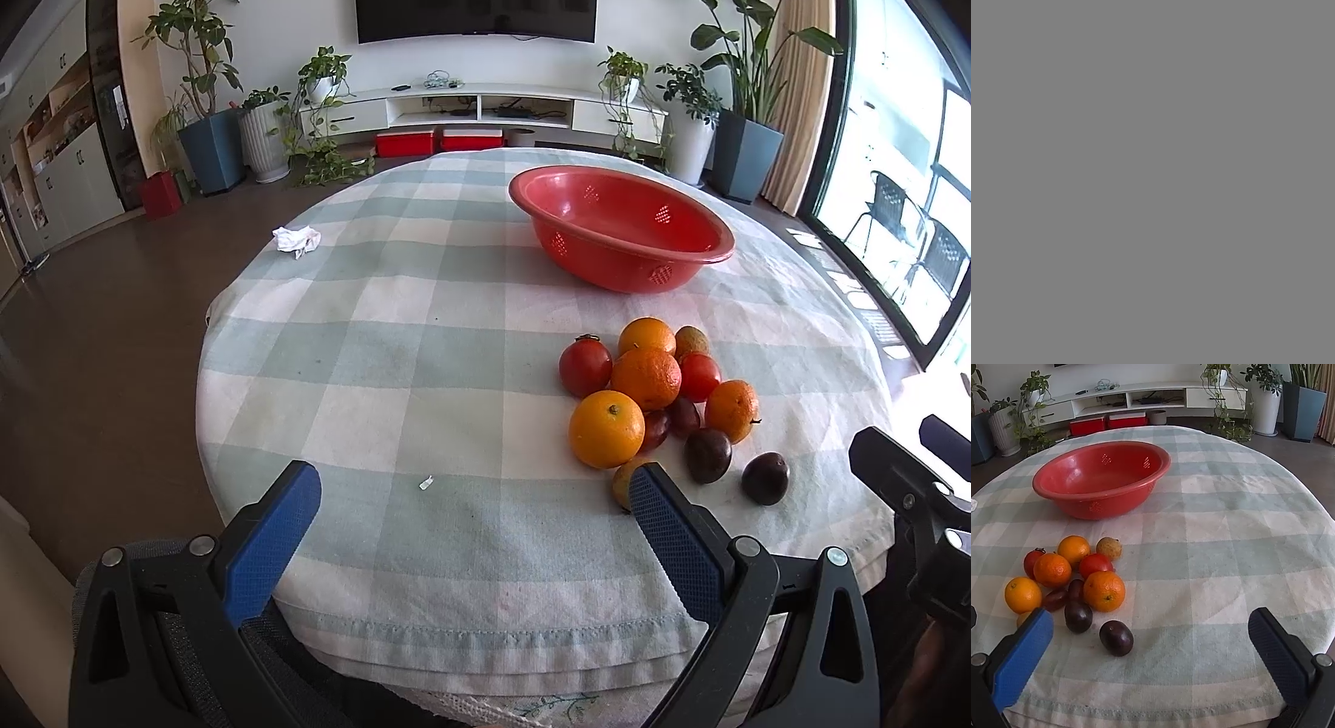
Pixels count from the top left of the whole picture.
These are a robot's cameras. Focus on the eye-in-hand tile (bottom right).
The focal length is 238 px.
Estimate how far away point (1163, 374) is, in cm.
184.6
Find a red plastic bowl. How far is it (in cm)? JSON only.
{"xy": [1101, 484], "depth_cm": 38.7}
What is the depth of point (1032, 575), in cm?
23.3
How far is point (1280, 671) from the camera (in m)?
0.070
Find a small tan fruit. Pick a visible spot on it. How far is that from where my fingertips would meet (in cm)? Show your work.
Where the fingertips would meet: at (1152, 607), depth ≈ 12.9 cm
Small tan fruit: at (1108, 548), depth ≈ 24.9 cm
Forward = object depth - fingertip depth = 24.9 - 12.9 = 12.0 cm
Right of the fingertips ≈ -4.5 cm
Down from the fingertips ≈ -2.9 cm
Total distance = sqrt(forward^2 + right^2 + down^2) = sqrt(12.0^2 + (-4.5)^2 + (-2.9)^2) = 13.1 cm
